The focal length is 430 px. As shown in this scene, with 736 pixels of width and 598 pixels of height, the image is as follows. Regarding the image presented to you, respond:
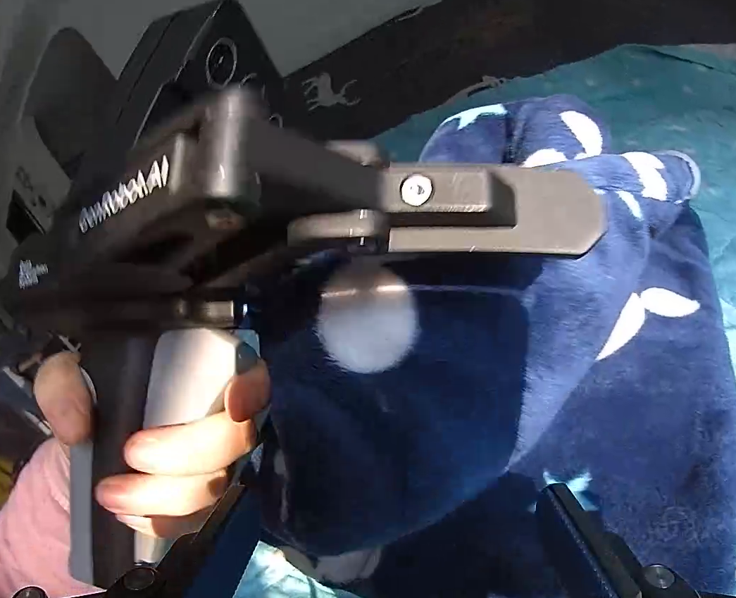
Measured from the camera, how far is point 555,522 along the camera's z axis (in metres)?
0.085

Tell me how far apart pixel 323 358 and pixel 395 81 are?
1167mm

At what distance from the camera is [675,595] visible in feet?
0.166

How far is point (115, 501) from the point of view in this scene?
0.107 metres

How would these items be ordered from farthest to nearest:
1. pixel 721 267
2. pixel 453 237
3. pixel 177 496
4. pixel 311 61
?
1. pixel 311 61
2. pixel 721 267
3. pixel 177 496
4. pixel 453 237

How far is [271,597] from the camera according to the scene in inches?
8.87

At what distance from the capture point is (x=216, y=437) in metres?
0.120

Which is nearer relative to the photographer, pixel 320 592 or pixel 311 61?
pixel 320 592

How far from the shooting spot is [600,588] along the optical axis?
2.38 inches

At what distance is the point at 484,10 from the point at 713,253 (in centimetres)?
108.5

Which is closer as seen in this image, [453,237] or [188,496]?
[453,237]

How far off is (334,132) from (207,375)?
1212 millimetres

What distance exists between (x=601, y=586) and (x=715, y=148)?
461mm

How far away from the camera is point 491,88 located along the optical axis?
87.9 cm

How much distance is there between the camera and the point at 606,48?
742 mm

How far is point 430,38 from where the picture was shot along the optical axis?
107.3 cm

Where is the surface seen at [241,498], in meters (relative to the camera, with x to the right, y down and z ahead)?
(-0.032, 0.048, 0.097)

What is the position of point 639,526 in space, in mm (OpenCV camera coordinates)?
(91, 73, 111)

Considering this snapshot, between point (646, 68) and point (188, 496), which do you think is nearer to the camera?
point (188, 496)

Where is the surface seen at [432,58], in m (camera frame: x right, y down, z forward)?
(0.160, -0.661, 1.053)

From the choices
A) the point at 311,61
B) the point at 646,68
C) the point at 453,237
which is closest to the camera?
the point at 453,237

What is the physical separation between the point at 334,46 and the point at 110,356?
1.492m

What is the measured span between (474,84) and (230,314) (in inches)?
39.72
